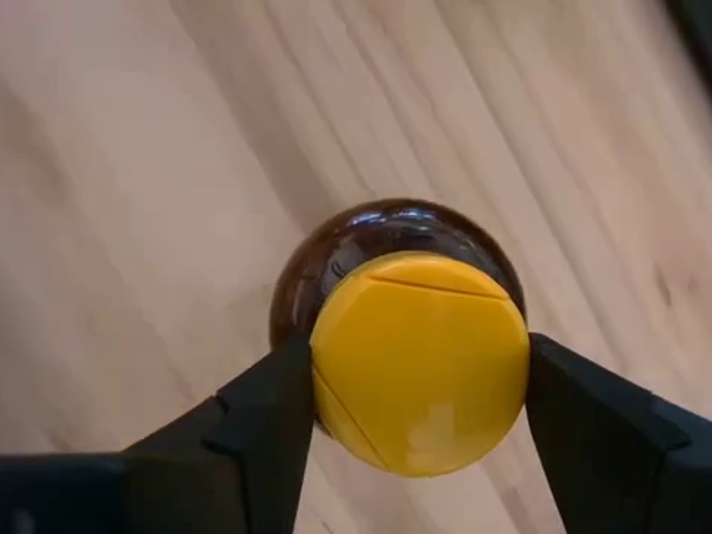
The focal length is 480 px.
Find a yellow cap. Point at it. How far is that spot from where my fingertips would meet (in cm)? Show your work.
Where the fingertips would meet: pixel (424, 352), depth ≈ 10.9 cm
Yellow cap: pixel (419, 334), depth ≈ 9.5 cm
Ahead = object depth - fingertip depth = 9.5 - 10.9 = -1.4 cm
Right of the fingertips ≈ -0.2 cm
Down from the fingertips ≈ -0.6 cm
Total distance = √(ahead² + right² + down²) = √((-1.4)² + (-0.2)² + (-0.6)²) = 1.5 cm
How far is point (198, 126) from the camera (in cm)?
30.1
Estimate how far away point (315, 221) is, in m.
0.308
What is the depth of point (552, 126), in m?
0.313
